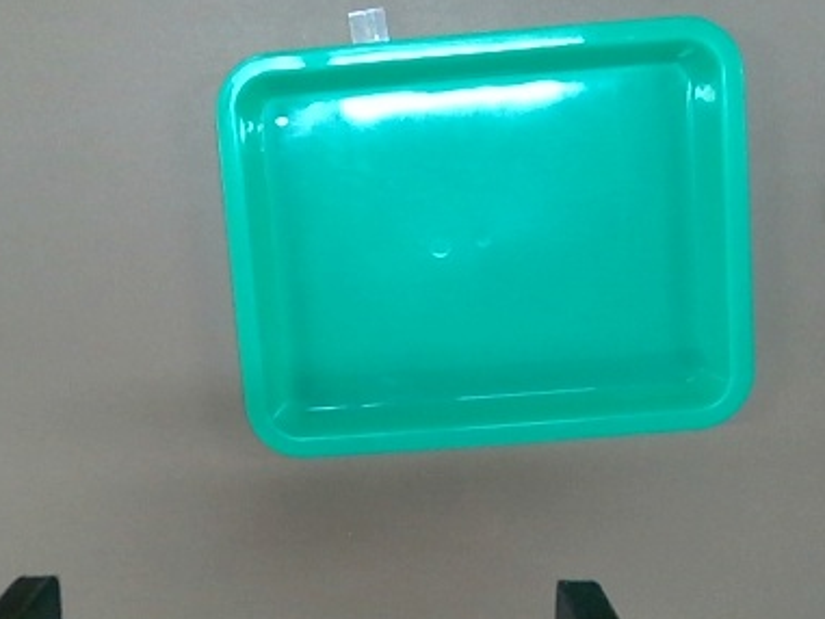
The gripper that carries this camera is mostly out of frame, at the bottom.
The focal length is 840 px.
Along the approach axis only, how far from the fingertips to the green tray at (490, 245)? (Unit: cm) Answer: 40.9 centimeters
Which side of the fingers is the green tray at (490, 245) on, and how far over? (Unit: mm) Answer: 95 millimeters to the right
